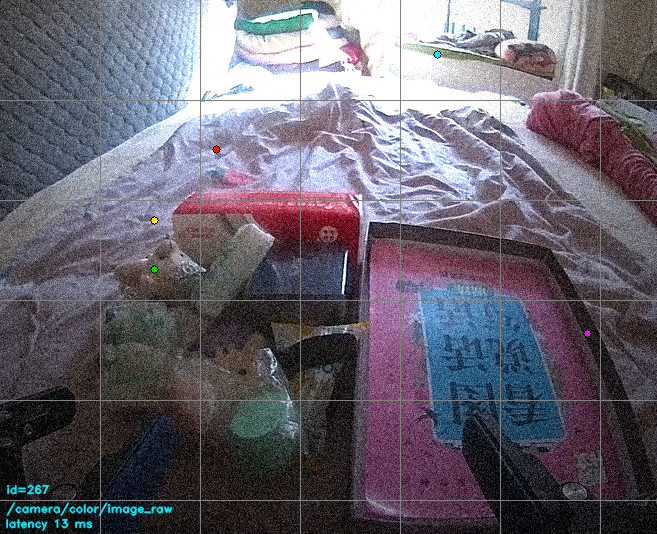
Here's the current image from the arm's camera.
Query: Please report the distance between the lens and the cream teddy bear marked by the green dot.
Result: about 26.5 cm
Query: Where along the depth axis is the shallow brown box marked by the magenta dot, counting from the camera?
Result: about 28.2 cm
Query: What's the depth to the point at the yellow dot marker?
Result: about 46.3 cm
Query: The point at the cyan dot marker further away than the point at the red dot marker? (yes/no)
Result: yes
